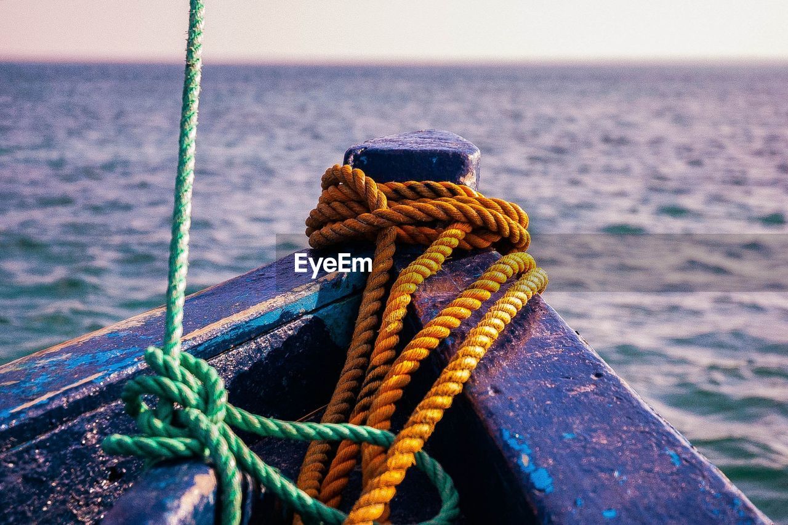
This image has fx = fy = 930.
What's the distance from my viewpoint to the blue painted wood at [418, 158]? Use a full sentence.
Looking through the camera, the blue painted wood at [418, 158] is about 98.0 cm away.
